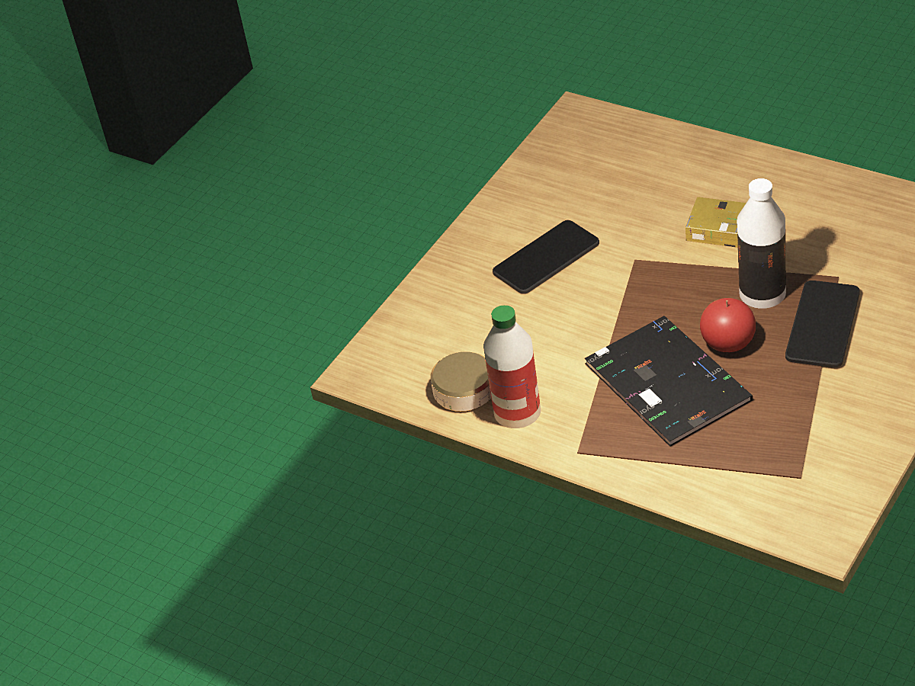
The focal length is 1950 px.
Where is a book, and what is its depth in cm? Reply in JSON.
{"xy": [668, 380], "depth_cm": 255.6}
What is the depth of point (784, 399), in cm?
252.1
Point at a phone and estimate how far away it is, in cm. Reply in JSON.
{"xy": [823, 324], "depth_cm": 259.9}
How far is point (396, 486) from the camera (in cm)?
352.5
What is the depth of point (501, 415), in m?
2.54
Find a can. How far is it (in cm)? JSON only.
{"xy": [460, 382], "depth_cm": 257.0}
